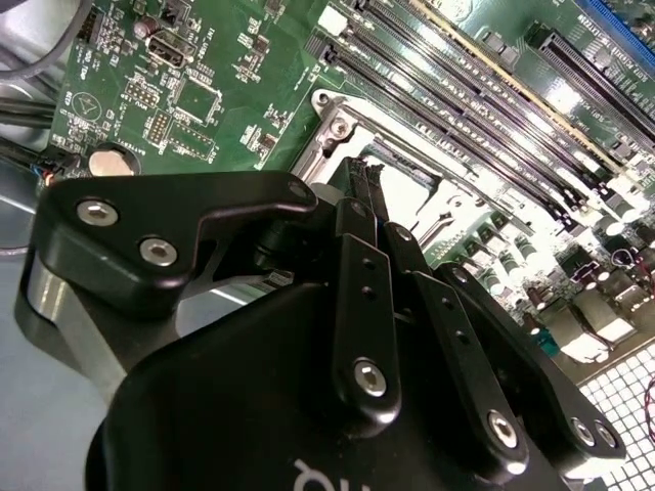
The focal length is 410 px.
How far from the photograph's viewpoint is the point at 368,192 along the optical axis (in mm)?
148

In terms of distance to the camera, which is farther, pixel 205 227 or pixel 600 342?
pixel 600 342

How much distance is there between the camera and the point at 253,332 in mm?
74

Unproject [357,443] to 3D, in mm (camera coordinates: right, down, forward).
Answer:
(5, 32, 64)

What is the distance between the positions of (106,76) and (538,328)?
26.3 centimetres

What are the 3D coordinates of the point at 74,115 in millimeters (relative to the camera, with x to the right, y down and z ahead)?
(-111, -57, 177)

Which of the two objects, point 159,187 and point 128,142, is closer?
point 159,187

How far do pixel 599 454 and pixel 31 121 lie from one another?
0.243 m

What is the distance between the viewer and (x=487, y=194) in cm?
20.2

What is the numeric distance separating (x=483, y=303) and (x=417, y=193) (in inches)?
3.39

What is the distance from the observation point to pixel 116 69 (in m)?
0.166

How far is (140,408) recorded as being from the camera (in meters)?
0.054

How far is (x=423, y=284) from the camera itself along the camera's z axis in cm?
10.3

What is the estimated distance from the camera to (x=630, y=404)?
210 mm

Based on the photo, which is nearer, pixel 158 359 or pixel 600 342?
pixel 158 359

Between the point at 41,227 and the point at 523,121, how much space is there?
0.179m

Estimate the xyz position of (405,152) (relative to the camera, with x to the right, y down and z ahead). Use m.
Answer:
(0.037, -0.042, 0.185)

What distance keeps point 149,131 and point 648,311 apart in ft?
0.900

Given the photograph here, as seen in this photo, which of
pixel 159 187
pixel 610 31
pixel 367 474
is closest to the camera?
pixel 367 474

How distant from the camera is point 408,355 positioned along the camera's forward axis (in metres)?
0.089

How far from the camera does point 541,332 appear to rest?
0.257 m

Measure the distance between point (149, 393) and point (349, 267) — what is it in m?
0.050

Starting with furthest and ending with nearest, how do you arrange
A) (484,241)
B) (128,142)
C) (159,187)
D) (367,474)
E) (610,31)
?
(484,241) > (128,142) > (610,31) > (159,187) > (367,474)
